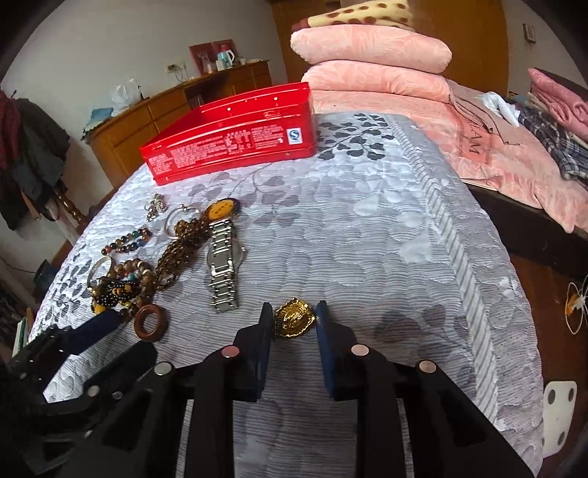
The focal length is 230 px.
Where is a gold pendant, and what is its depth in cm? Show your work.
Position in the image: (293, 318)
Opposite edges: (281, 306), (302, 335)
Size in pixels = sqrt((302 - 281)**2 + (335 - 306)**2) = 36 px
Actual size ~ 2.1 cm
Distance = focal length * actual size / size in pixels = 230 * 2.1 / 36 = 13.4 cm
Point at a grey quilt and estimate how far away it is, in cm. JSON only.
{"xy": [368, 235], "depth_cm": 16.0}
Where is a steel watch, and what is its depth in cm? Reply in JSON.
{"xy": [224, 263], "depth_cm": 15.8}
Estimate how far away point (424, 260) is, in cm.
13.7
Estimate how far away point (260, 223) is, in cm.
18.8
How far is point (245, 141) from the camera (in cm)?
24.2
